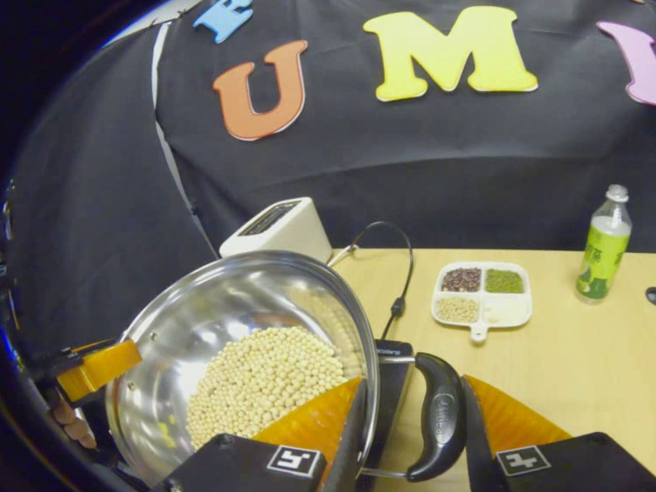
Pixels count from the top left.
**Question:** Given 40 centimeters, is point <326, 179> nearer the camera than that? Reply YES or NO.
**Answer:** NO.

**Question:** What depth does the camera see point <384, 134> at?
**Answer:** 58.9 centimeters.

**Question:** Is it more than 20 centimeters from the camera to point <520, 97>? Reply YES or NO.
**Answer:** YES.

